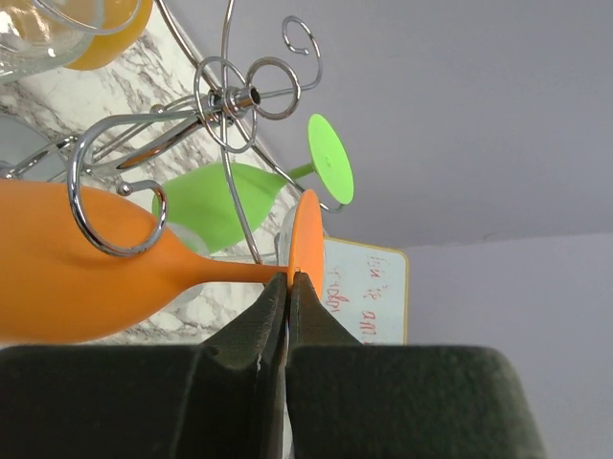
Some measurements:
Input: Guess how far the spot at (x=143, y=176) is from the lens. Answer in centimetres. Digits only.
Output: 54.5
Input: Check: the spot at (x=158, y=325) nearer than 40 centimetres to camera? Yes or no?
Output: no
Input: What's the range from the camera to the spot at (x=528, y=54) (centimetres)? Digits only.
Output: 53.9
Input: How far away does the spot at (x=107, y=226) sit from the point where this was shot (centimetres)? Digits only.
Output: 15.7
